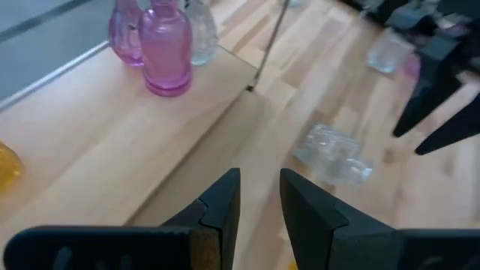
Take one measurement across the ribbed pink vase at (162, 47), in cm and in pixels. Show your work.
Actual size ≈ 5.7 cm
Endpoints: (142, 50), (191, 45)
Size in pixels = √((191 - 142)² + (50 - 45)²) = 49 px
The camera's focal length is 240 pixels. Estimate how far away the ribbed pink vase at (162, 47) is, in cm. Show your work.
Depth = focal length · actual size / size in pixels = 240 · 5.7 / 49 = 27.9 cm
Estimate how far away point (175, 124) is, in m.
0.315
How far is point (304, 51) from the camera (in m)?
0.513
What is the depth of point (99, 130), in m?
0.289
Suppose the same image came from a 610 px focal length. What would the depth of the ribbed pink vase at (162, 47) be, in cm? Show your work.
Depth = focal length · actual size / size in pixels = 610 · 5.7 / 49 = 71.0 cm
